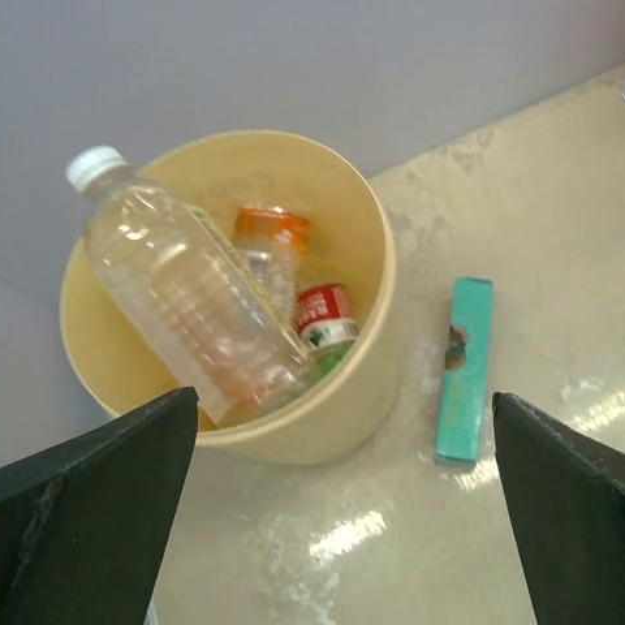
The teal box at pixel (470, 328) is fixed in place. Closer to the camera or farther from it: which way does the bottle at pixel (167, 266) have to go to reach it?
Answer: farther
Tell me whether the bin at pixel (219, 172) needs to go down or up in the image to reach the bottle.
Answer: down
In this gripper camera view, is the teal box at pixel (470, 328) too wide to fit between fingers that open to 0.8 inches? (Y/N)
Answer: Y
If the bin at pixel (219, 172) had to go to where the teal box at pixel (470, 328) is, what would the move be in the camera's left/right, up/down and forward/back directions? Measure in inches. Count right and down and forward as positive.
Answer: [8.9, 5.2, 3.5]
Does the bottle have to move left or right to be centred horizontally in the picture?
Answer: right
